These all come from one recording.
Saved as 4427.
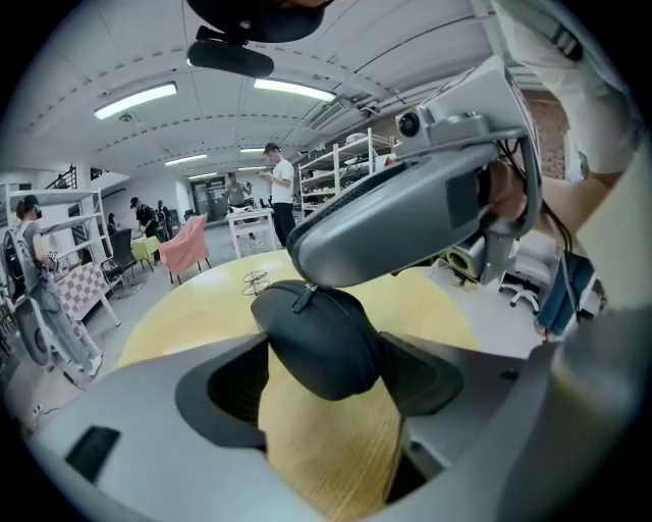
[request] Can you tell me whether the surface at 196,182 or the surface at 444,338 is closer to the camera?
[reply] surface at 444,338
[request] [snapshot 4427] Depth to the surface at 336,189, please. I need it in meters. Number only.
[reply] 3.14
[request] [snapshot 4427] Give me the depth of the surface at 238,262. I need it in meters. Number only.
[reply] 0.45
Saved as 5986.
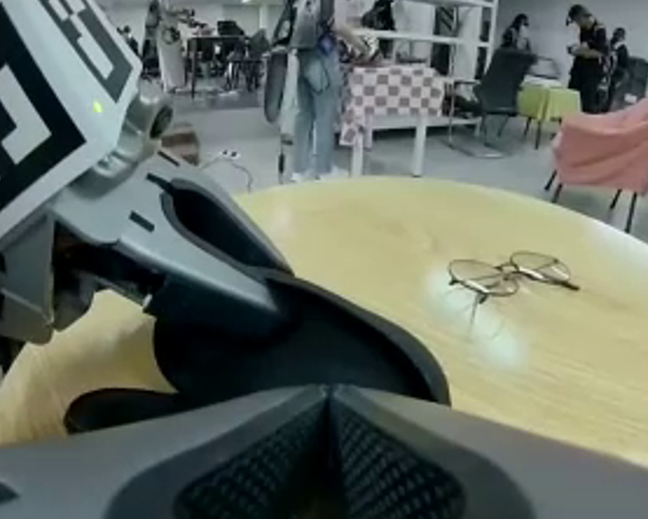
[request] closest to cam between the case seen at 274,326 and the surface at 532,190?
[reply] case seen at 274,326
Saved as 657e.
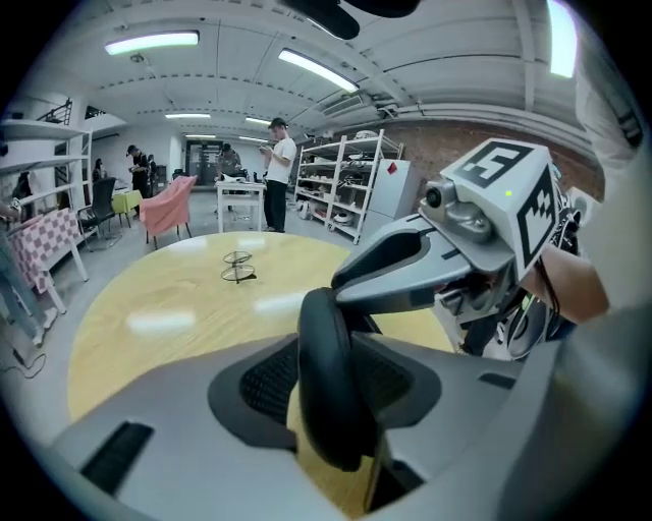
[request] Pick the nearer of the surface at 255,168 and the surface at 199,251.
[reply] surface at 199,251
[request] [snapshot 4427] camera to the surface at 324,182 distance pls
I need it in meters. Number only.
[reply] 4.31
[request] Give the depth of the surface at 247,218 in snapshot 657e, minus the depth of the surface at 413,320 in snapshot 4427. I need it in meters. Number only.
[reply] 2.88
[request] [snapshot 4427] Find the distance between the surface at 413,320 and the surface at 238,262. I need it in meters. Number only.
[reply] 0.48
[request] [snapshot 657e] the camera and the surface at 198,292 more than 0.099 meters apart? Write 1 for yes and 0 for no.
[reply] 1
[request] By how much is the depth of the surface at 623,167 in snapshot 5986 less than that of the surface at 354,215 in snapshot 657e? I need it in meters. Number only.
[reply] 1.61
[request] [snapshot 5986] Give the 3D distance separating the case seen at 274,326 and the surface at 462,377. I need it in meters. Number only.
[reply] 0.13
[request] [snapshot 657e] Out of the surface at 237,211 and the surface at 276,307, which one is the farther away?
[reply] surface at 237,211
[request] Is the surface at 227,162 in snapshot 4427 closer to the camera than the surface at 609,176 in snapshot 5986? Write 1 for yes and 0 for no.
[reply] 0
